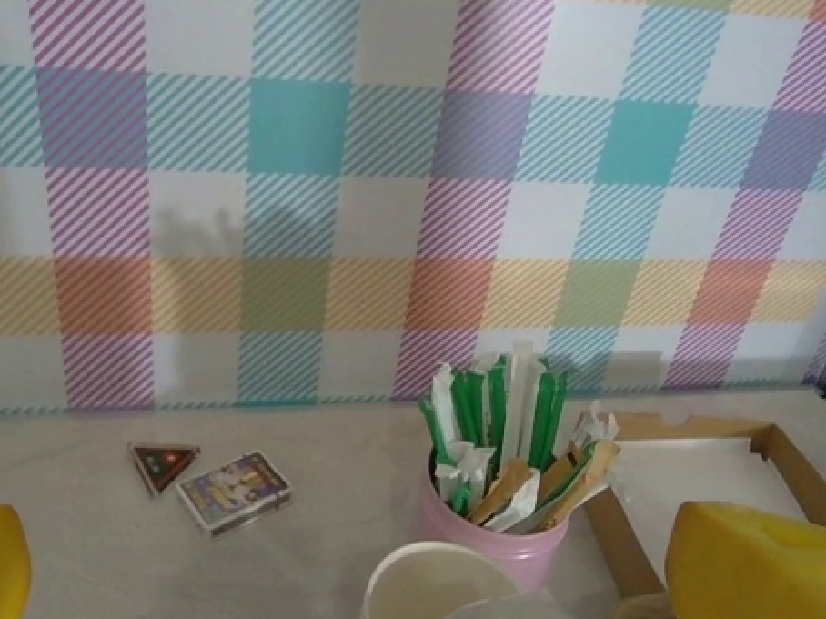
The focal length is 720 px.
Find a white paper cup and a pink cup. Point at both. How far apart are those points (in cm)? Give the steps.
White paper cup: at (426, 579), depth ≈ 41.2 cm
Pink cup: at (523, 554), depth ≈ 45.2 cm
Difference across the image ≈ 6.6 cm
Depth difference = 45.2 − 41.2 = 4.0 cm
Straight-line distance = √(difference across the image² + depth difference²) = √(6.6² + 4.0²) = 7.7 cm
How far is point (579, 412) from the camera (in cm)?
83.2
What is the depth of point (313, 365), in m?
0.774
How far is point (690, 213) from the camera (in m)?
0.769
